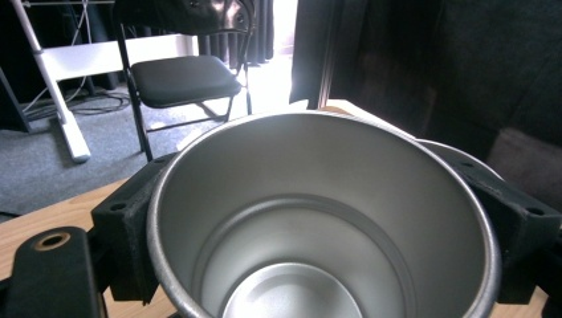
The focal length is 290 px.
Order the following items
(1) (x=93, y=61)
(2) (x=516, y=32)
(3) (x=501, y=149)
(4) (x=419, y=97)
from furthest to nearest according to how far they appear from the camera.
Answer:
(1) (x=93, y=61) → (4) (x=419, y=97) → (3) (x=501, y=149) → (2) (x=516, y=32)

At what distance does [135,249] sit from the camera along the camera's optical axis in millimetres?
67

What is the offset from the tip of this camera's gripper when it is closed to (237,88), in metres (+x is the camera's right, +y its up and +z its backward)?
(-0.172, 0.275, -0.967)

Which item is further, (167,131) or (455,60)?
(167,131)

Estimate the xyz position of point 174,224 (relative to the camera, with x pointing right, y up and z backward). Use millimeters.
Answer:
(-27, -17, -73)

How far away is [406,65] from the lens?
1.362m

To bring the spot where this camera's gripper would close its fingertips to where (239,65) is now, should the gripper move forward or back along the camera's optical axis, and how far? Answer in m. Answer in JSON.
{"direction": "forward", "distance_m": 1.053}

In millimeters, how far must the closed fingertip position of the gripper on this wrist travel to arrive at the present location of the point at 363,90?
1586

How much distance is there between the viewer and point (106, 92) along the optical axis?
71.56 inches

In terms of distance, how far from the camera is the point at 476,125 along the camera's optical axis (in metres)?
1.202

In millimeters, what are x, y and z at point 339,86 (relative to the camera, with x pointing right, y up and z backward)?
(318, 392, -1555)

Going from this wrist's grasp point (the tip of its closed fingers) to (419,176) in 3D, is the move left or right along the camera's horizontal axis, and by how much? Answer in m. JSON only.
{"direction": "right", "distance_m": 0.030}

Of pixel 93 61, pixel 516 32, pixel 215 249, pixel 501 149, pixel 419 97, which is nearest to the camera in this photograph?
pixel 215 249

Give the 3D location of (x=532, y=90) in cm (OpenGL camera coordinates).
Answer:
(90.6, 24.8, -103.0)

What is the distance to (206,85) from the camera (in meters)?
1.029

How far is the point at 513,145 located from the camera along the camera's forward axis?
1120mm

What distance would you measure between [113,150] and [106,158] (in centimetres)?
6.5

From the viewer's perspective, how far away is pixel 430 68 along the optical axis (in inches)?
50.49

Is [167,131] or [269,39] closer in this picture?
[167,131]

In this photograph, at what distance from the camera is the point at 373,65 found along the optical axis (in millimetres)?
1496

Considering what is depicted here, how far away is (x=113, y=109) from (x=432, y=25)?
5.690 ft

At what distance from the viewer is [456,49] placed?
1177 millimetres

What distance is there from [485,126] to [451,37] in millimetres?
393

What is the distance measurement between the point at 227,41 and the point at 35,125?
130.1 centimetres

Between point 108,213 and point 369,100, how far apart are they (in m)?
1.639

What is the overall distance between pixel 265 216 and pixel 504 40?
4.376ft

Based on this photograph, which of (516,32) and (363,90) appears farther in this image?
(363,90)
